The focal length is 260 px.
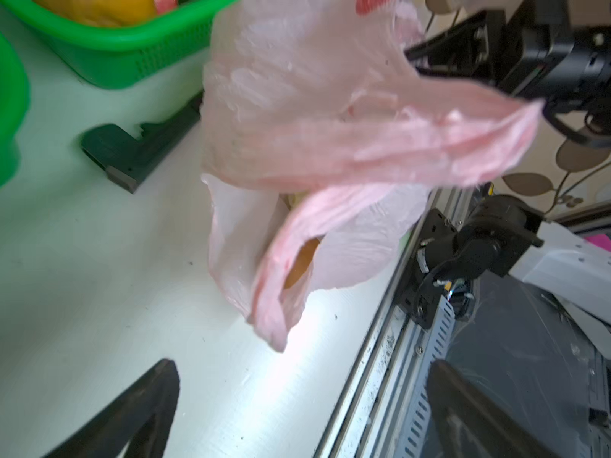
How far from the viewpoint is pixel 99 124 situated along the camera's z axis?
0.264 meters

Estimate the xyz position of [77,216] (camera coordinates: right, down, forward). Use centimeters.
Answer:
(-21.1, -1.0, 23.6)

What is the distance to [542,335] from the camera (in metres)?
0.510

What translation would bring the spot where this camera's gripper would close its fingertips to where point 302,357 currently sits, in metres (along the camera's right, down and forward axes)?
(-0.002, 0.087, 0.198)

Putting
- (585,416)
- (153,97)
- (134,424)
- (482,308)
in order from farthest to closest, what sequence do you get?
(585,416) > (482,308) > (153,97) > (134,424)

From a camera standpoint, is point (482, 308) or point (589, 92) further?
point (482, 308)

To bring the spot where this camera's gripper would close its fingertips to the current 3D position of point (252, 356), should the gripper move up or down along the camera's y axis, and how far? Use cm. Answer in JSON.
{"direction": "down", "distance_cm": 7.5}

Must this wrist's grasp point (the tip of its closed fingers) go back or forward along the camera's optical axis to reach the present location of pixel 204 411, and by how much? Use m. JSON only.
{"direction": "forward", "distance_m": 0.143}

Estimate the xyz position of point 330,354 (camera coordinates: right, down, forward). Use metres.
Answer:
(0.031, 0.141, 0.307)

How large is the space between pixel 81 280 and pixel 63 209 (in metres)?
0.065

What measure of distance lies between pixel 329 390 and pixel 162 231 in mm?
248

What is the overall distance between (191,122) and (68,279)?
7.51 inches

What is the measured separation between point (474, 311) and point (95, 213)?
1.815 ft

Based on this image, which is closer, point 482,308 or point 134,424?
point 134,424

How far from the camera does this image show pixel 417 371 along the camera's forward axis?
351mm

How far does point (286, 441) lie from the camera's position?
0.260 m

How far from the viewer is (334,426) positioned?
28.5 centimetres

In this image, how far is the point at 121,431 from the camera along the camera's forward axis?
6.6 centimetres

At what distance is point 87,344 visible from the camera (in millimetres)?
215

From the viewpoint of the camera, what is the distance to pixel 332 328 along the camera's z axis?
31.9cm

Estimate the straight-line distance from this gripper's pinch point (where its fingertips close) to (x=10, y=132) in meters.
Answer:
0.220

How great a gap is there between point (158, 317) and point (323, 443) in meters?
0.213

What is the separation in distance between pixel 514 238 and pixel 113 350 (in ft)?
1.356

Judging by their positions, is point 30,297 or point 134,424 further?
point 30,297

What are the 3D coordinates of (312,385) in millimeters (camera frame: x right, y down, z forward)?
(8, 165, 287)

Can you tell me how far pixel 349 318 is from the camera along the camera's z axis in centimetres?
33.3

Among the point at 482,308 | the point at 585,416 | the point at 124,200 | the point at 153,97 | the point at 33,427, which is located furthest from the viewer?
the point at 585,416
